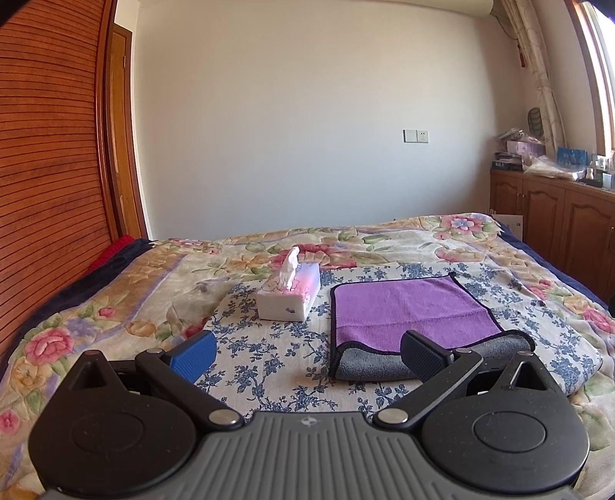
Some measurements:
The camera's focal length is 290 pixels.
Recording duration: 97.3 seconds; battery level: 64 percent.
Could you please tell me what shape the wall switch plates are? Square or rectangular
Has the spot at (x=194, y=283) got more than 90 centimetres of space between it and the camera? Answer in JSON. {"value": false}
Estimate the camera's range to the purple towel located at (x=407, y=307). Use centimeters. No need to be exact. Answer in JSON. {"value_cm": 49}
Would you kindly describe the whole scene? A large surface covered in floral fabrics fills the middle of a room, with a tissue box and a purple cloth with a dark grey border lying on it. A slatted wooden panel and a door frame are on the left, and a wooden cabinet with assorted items on top stands on the right by a window. Black gripper parts with blue pads are visible along the bottom edge.
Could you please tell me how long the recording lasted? 97.3 seconds
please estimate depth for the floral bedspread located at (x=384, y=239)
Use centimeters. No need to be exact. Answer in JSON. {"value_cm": 96}
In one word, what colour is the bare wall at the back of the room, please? White
